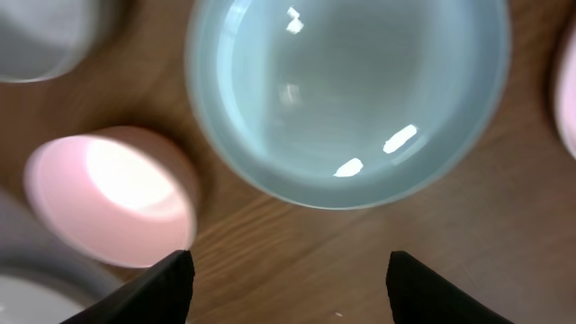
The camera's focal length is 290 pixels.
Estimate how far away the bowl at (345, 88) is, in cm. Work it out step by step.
Actual size ≈ 21.0 cm
Edge pixels: (193, 104), (497, 104)
Size in the image = 497 - 193 = 304 px
Distance = focal length × actual size / size in the image = 290 × 21.0 / 304 = 20.0 cm
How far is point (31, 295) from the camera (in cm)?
34.7
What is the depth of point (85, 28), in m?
0.20
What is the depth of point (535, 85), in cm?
18.4
